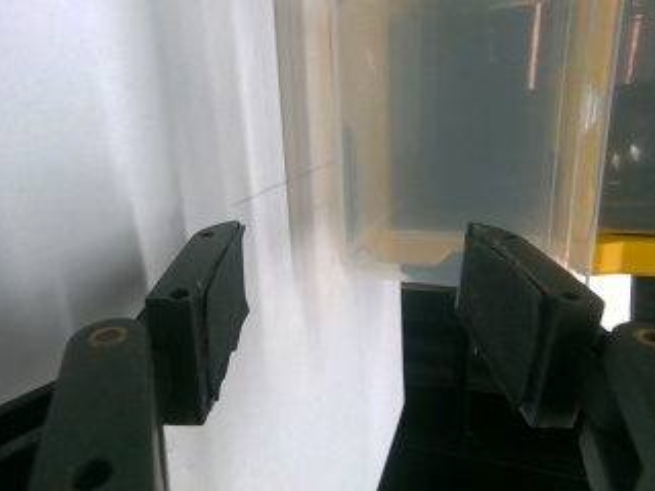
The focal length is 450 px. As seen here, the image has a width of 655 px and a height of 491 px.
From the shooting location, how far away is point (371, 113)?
0.22 metres

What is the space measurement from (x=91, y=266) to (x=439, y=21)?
0.19m

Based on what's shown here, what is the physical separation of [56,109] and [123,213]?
2.5 cm

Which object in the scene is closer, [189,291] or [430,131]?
[189,291]

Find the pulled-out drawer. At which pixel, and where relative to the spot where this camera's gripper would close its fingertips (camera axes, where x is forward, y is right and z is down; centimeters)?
[457,131], offset (10.7, 5.8, -6.2)

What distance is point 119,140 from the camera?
0.10 metres

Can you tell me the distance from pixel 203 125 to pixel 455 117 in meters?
0.14

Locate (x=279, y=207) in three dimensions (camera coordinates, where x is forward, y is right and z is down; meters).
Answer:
(0.171, -0.019, -0.015)

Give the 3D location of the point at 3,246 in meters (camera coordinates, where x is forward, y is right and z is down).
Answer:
(0.072, -0.054, 0.000)

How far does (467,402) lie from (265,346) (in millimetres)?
1225

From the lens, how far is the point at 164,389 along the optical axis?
71 millimetres

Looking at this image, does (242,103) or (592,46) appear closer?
(242,103)

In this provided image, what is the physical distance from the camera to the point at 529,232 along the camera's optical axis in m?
0.22

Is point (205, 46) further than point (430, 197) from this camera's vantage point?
No

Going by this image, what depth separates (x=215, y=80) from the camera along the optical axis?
0.417 ft

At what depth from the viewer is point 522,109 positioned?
205 mm

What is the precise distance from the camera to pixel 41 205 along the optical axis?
0.08 meters

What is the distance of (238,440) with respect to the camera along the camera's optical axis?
5.90 inches
